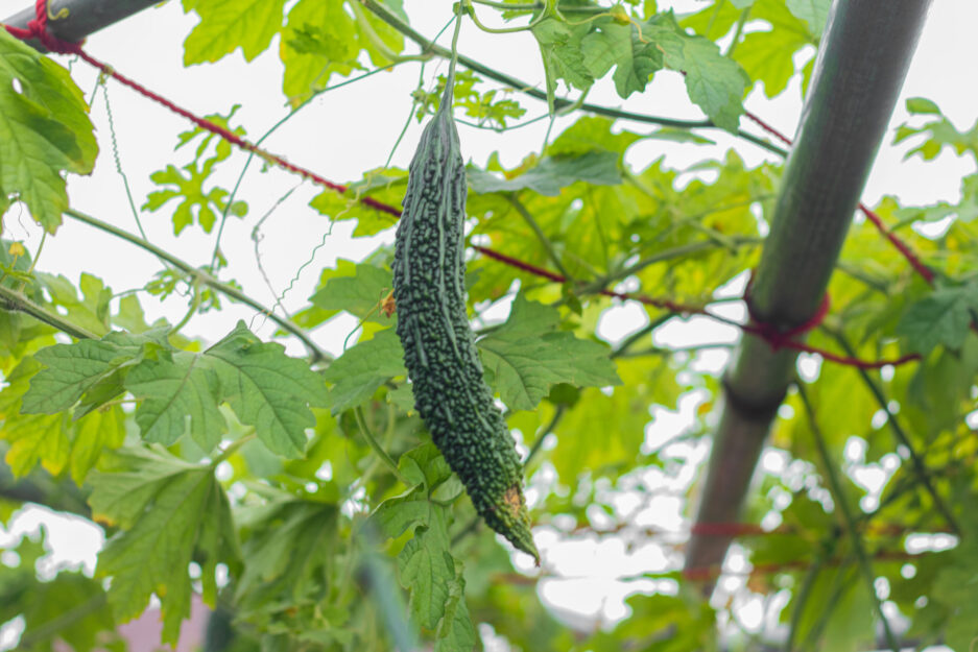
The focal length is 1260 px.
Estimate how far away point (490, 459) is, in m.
0.61
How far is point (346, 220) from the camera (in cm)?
83.7
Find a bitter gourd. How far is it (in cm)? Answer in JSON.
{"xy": [452, 333], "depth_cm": 60.3}
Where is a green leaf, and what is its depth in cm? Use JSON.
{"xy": [161, 535], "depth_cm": 83.8}
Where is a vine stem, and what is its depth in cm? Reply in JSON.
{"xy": [205, 280], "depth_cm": 77.4}
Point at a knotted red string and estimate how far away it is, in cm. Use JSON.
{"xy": [778, 333], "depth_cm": 88.4}
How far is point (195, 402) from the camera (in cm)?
63.8
